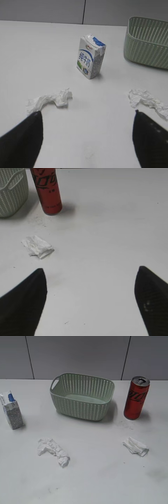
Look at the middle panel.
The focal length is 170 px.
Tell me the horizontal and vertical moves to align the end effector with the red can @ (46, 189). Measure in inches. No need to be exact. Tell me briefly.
Just 4 in to the left and 1 in up.
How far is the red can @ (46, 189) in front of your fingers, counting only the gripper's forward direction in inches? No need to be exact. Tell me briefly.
13 in forward.
